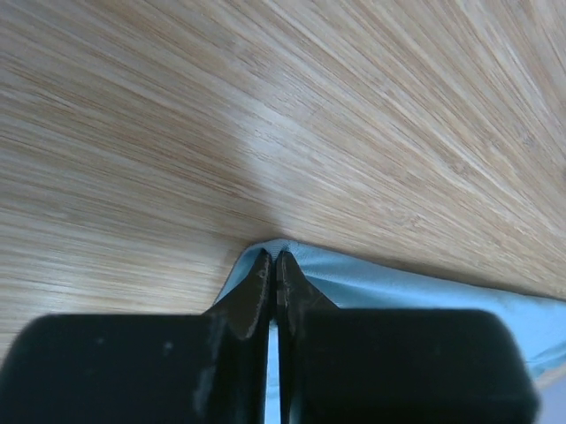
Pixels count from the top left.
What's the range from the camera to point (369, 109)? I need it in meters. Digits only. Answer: 0.121
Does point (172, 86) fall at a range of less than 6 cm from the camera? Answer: No
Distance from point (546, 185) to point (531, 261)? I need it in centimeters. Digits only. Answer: 9.2
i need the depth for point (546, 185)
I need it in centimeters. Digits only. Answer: 19.3
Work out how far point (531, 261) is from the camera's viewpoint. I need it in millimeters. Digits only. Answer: 258
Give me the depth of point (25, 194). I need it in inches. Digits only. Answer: 3.9
